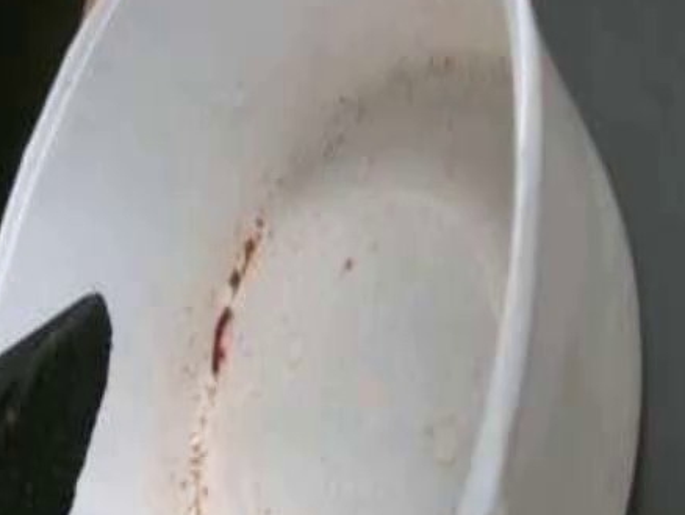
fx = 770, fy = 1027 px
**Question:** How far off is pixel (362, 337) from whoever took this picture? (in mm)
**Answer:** Roughly 289 mm

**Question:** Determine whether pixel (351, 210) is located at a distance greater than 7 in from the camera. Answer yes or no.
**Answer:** Yes

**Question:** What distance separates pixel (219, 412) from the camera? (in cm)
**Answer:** Roughly 32.2 cm

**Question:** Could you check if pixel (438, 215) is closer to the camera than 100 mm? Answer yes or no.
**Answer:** No

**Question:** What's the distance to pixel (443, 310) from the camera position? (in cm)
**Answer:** Roughly 26.7 cm

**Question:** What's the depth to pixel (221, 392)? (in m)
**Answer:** Roughly 0.323 m

